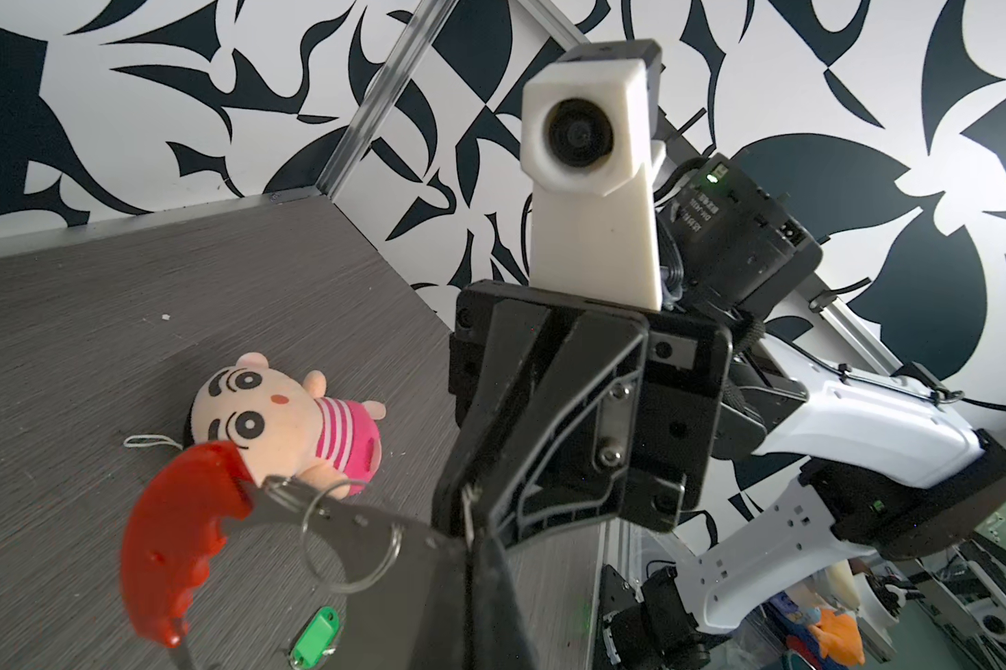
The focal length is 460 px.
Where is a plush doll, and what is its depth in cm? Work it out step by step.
Pixel: (302, 434)
Edges: (194, 399), (381, 454)
Size in the image = sqrt((381 - 194)^2 + (454 - 399)^2) = 195 px
True size ≈ 17.9 cm
Distance = focal length * true size / size in the image = 460 * 17.9 / 195 = 42.2 cm
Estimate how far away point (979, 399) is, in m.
0.65
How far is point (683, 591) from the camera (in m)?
0.52
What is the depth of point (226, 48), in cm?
50.3
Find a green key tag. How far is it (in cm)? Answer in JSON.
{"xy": [316, 631], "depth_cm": 38.7}
